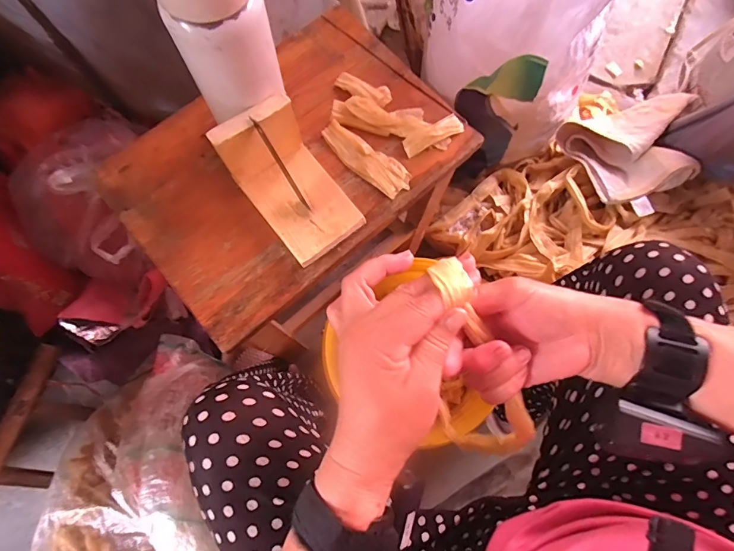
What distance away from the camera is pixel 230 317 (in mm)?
392

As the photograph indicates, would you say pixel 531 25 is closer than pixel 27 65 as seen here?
Yes

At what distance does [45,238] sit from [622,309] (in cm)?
72.6

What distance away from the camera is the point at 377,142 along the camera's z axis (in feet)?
1.45

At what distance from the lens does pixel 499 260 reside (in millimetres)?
762

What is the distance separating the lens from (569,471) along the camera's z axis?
15.11 inches

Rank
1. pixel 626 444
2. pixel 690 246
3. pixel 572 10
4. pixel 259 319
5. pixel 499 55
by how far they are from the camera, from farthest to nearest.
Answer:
1. pixel 690 246
2. pixel 499 55
3. pixel 572 10
4. pixel 259 319
5. pixel 626 444

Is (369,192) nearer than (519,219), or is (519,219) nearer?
(369,192)

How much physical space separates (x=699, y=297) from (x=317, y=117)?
39.9 centimetres

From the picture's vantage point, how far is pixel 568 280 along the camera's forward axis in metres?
0.52

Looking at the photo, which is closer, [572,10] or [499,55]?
[572,10]

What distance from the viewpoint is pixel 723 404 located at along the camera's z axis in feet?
0.88

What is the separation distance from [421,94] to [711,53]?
27.43 inches

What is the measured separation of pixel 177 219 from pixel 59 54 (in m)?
0.39

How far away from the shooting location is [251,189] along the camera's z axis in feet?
1.33

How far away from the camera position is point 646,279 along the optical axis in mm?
375

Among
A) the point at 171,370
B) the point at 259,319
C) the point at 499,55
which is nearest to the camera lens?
the point at 259,319

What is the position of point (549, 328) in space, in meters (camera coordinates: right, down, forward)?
(0.124, 0.036, 0.284)

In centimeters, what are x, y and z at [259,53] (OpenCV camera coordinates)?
(-8.6, -17.7, 33.4)

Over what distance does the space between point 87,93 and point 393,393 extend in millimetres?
691

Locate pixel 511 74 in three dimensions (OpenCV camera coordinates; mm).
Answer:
(195, -272, 566)

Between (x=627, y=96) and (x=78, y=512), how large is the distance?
50.10 inches

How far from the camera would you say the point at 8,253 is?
0.58 m
